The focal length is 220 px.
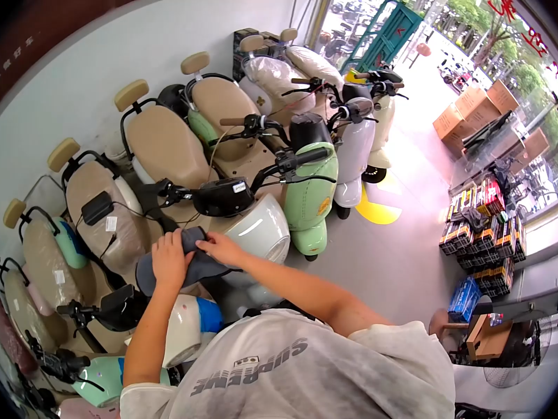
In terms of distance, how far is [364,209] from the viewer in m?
1.877

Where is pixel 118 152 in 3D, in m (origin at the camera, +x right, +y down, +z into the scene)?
(-1.411, -0.504, 1.448)

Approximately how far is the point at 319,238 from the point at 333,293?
0.952 meters

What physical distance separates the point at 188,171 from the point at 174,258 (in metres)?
0.637

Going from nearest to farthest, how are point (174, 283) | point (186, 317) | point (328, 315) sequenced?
point (328, 315) < point (174, 283) < point (186, 317)

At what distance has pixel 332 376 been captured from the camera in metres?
0.181

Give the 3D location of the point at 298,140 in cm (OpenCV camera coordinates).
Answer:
(7.3, -25.9, 77.5)

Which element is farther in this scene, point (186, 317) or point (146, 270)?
point (186, 317)

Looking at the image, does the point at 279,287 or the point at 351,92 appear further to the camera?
the point at 351,92

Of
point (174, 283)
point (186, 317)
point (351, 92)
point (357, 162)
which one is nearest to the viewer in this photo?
point (174, 283)

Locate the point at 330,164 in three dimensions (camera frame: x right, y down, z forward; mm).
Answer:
(260, -227, 1047)

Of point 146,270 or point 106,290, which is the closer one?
point 146,270

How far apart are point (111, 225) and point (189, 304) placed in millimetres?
535

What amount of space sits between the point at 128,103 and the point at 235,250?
3.444ft

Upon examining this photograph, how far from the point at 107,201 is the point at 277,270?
0.877 metres

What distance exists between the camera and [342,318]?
0.336 m

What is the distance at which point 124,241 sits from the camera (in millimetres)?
797

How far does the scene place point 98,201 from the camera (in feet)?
2.488

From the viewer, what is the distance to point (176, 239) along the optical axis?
49.1cm

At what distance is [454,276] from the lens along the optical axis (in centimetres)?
179.9

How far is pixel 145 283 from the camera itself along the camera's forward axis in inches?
17.93

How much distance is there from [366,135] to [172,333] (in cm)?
140.2

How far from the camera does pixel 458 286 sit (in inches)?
68.39
